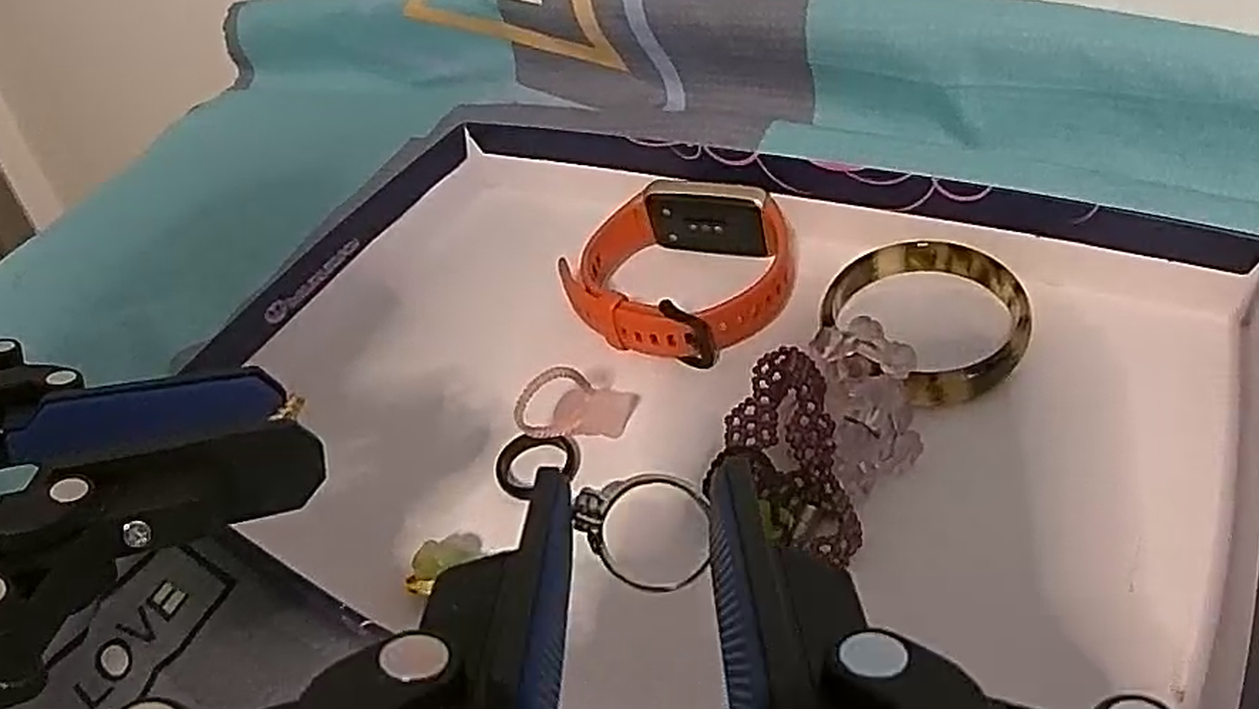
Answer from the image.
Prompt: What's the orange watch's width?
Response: approx. 0.068 metres

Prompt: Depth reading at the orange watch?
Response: approx. 0.286 metres

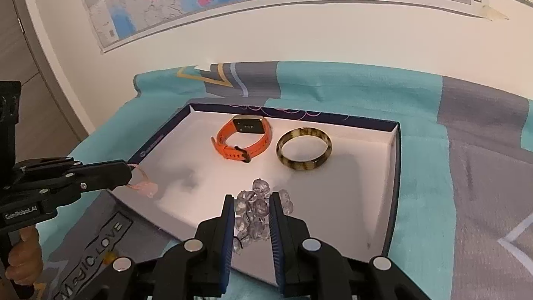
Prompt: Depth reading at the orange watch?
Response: approx. 0.297 metres

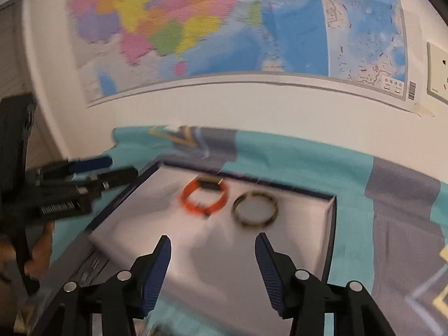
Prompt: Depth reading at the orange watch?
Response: approx. 0.283 metres

